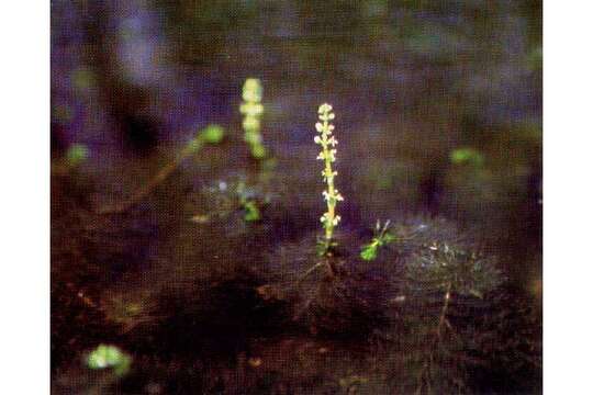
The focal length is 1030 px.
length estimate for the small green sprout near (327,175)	6.8 centimetres
